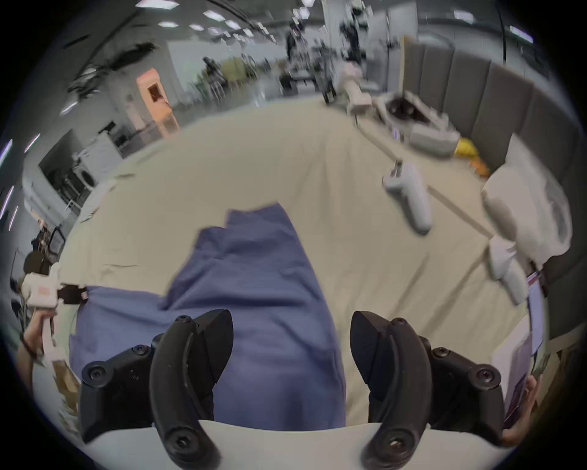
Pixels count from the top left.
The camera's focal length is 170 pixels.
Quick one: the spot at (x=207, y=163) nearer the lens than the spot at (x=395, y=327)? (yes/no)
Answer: no
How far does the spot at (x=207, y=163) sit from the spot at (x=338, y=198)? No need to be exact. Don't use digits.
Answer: thirty-one centimetres
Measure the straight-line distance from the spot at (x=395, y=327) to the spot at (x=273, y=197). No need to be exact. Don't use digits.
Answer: twenty-three centimetres
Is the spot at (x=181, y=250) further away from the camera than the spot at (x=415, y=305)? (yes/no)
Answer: yes
